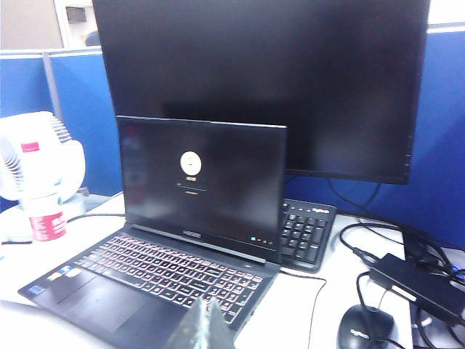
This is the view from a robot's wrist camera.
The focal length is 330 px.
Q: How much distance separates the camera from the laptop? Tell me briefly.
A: The depth is 54.2 centimeters.
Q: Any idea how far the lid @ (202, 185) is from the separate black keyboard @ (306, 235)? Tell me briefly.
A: Roughly 21.2 centimeters.
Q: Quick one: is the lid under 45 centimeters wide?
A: yes
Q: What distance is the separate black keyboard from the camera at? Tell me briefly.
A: Looks like 61.0 centimeters.
